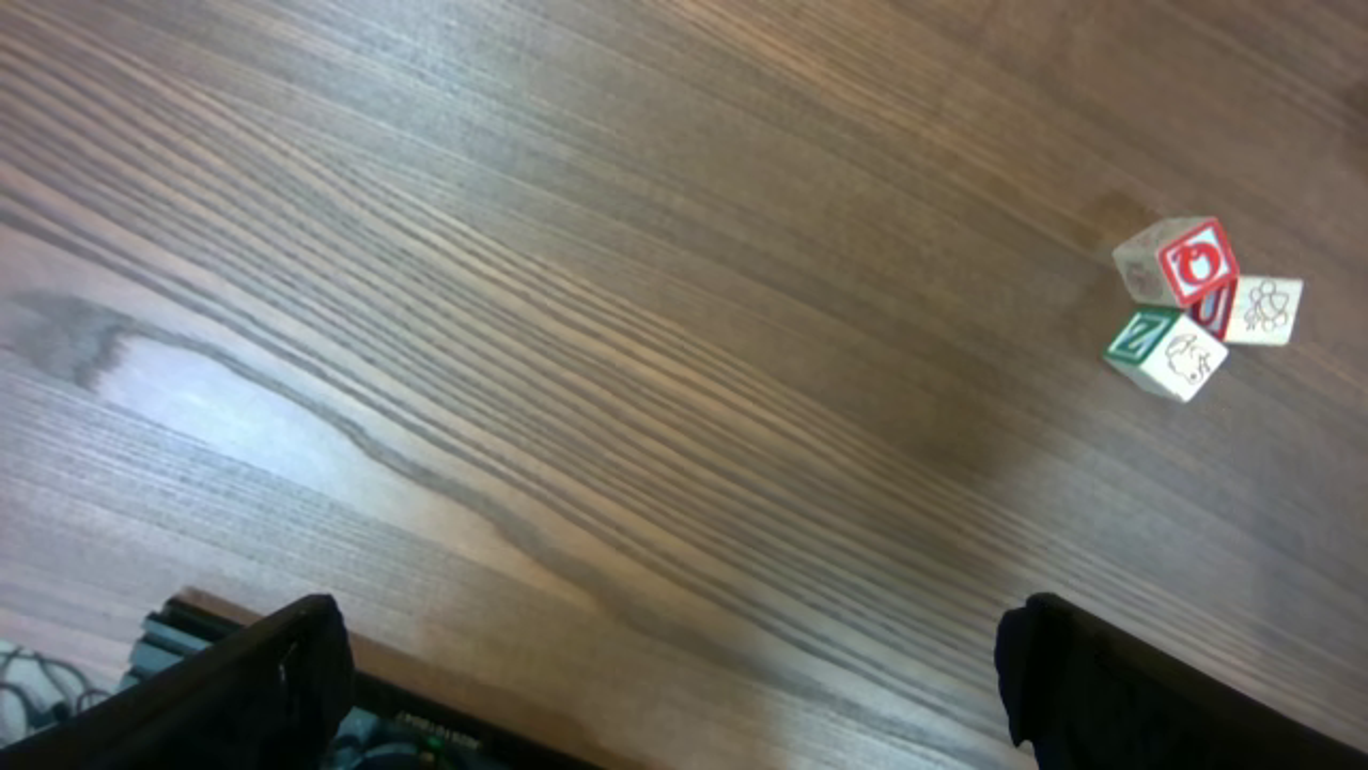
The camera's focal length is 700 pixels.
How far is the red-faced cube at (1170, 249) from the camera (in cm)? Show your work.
Real span ≈ 4.0 cm
Opposite edges: (1157, 222), (1196, 301)
Span in the image = √((1196 − 1157)² + (301 − 222)²) = 88 px
Depth = focal length × real span / span in the image = 700 × 4.0 / 88 = 31.8 cm
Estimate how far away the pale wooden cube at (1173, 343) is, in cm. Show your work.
Real span ≈ 3.5 cm
Opposite edges: (1141, 385), (1192, 319)
Span in the image = √((1192 − 1141)² + (385 − 319)²) = 83 px
Depth = focal length × real span / span in the image = 700 × 3.5 / 83 = 29.5 cm
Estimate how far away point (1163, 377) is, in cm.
31.0
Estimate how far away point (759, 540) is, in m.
0.351
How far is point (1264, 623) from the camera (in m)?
0.374
